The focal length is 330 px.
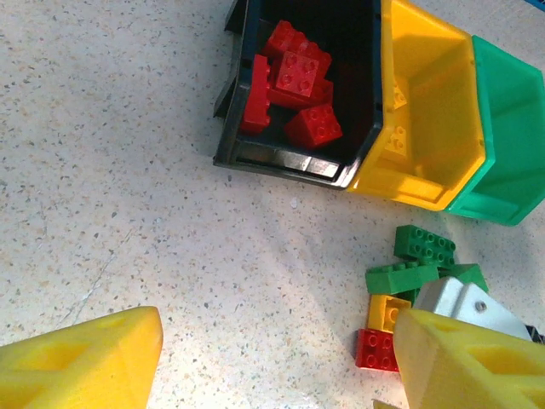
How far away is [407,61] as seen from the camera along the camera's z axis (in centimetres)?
37.2

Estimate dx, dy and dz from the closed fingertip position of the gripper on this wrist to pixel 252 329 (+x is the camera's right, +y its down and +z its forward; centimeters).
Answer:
(-1.7, 6.7, 17.4)

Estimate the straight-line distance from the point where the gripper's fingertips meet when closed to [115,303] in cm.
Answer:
18.1

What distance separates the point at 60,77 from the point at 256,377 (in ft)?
0.902

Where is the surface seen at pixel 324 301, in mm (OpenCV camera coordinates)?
(47, 88, 299)

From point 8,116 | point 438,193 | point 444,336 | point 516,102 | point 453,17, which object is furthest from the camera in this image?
point 453,17

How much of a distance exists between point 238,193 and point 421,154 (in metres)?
0.216

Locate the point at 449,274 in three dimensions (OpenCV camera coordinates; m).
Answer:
(0.183, 0.073, 0.341)

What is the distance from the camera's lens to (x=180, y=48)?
11.44 inches

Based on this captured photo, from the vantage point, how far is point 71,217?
0.758 ft

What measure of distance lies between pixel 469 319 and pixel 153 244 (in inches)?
8.36

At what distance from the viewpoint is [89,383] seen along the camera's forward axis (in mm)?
60

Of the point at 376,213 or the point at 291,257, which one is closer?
the point at 291,257

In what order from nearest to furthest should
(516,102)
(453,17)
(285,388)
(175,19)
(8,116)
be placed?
1. (8,116)
2. (285,388)
3. (175,19)
4. (516,102)
5. (453,17)

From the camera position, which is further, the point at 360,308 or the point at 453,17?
the point at 453,17

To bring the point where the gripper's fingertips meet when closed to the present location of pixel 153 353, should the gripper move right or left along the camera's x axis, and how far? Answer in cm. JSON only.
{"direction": "left", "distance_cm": 3.3}

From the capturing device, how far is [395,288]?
0.967 ft

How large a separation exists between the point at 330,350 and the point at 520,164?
311 millimetres

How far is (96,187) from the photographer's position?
242mm

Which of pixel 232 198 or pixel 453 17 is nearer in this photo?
pixel 232 198

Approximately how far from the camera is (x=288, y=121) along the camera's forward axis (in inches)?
12.44

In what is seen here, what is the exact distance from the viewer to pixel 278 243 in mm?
292

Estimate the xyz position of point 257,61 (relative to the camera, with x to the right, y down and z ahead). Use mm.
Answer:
(-12, -120, 278)

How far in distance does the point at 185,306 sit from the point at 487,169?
0.300 metres

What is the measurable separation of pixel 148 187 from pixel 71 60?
0.113 metres

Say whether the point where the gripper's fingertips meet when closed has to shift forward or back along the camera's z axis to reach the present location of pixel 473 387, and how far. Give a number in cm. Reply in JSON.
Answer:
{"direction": "back", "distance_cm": 3.6}

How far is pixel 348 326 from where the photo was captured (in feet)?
0.995
